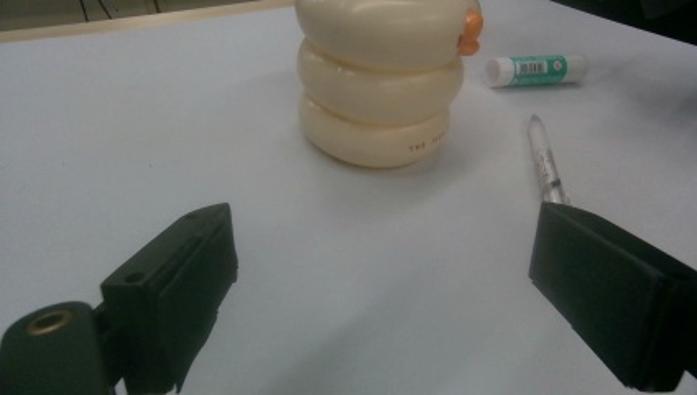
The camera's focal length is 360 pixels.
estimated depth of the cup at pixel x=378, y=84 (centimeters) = 18.6
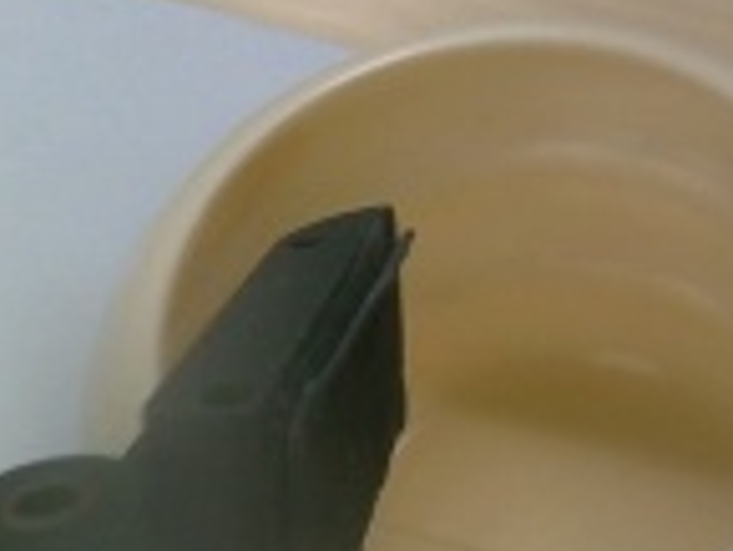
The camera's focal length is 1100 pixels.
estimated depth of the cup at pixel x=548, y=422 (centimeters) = 22.1
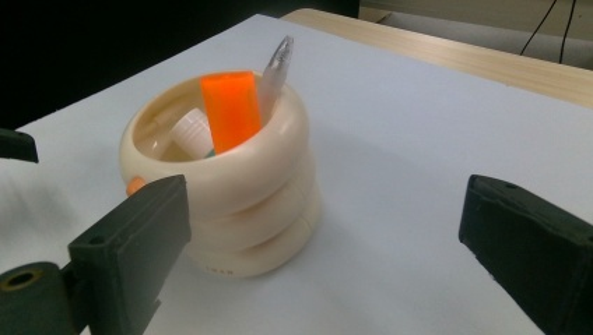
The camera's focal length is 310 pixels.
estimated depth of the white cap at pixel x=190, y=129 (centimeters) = 18.0
